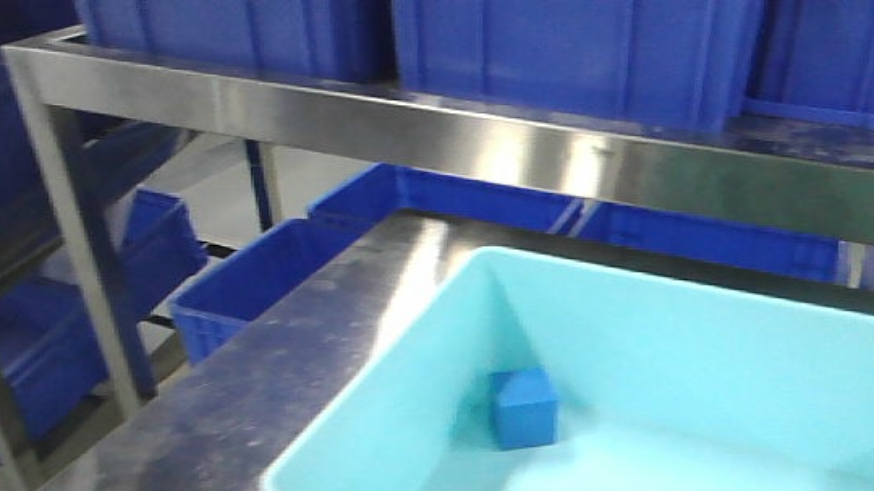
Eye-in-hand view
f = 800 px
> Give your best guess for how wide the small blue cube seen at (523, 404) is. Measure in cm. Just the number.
3.8
